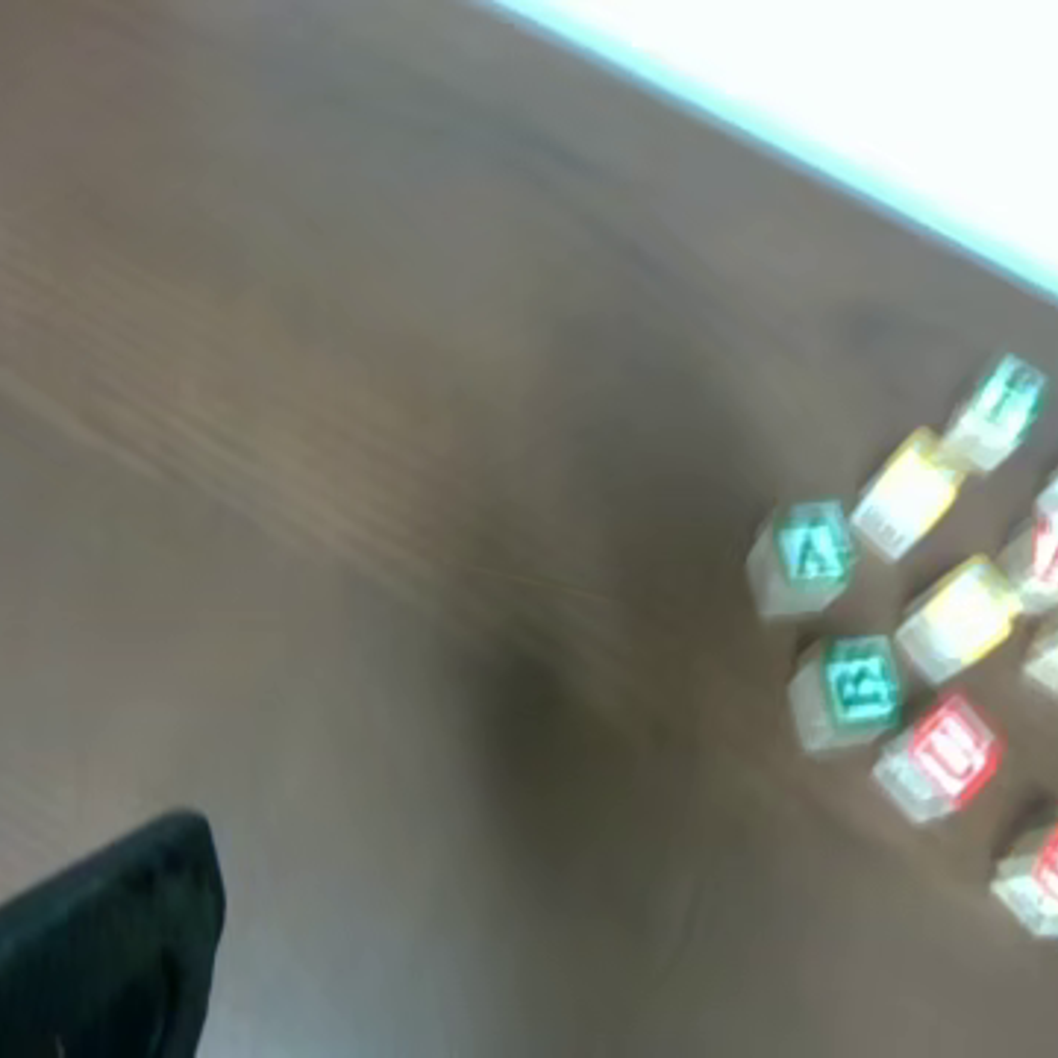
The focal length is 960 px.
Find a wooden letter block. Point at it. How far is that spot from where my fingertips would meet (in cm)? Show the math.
Where the fingertips would meet: pixel (629, 868), depth ≈ 9.5 cm
Wooden letter block: pixel (936, 768), depth ≈ 36.8 cm
Forward = object depth - fingertip depth = 36.8 - 9.5 = 27.3 cm
Right of the fingertips ≈ 11.6 cm
Down from the fingertips ≈ 5.8 cm
Straight-line distance = √(forward² + right² + down²) = √(27.3² + 11.6² + 5.8²) = 30.2 cm
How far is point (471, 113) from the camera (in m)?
0.51
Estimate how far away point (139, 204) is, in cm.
43.9
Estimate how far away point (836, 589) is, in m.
0.40
